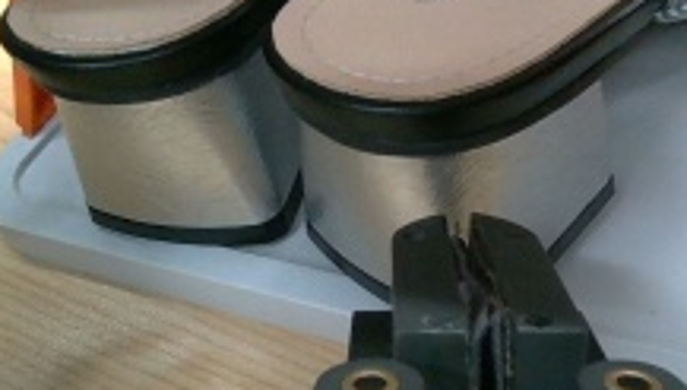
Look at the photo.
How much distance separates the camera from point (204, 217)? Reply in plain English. Measured from the camera, point (204, 217) is 15.4 centimetres away.
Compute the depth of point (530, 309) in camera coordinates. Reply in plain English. Point (530, 309) lies at roughly 7.2 centimetres from the camera.
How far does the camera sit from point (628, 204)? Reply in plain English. In camera coordinates, point (628, 204) has a depth of 14.5 centimetres.
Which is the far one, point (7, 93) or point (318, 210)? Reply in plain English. When point (7, 93) and point (318, 210) are compared by camera distance, the farther is point (7, 93).
